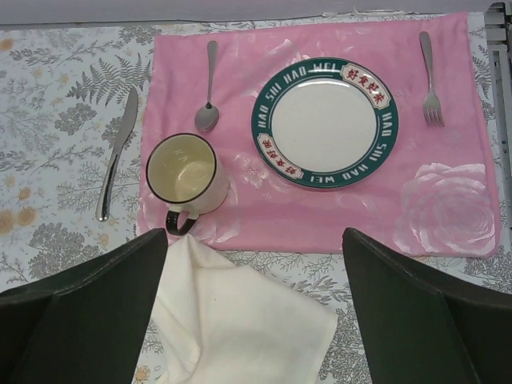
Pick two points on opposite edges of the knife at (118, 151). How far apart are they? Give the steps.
True span ≈ 21.7 cm
Endpoints: (99, 220), (136, 91)
Apparent span = √((136 − 99)² + (220 − 91)²) = 134 px
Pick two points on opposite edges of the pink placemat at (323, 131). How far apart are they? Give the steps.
True span ≈ 48.1 cm
Endpoints: (143, 127), (486, 135)
Apparent span = √((486 − 143)² + (135 − 127)²) = 343 px
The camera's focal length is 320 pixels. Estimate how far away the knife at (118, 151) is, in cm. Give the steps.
Distance = focal length × true span / apparent span = 320 × 21.7 / 134 = 51.8 cm
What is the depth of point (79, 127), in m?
0.52
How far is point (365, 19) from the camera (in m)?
0.49
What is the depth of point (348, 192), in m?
0.42
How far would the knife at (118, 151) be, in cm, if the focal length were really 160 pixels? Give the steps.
Distance = focal length × true span / apparent span = 160 × 21.7 / 134 = 25.9 cm
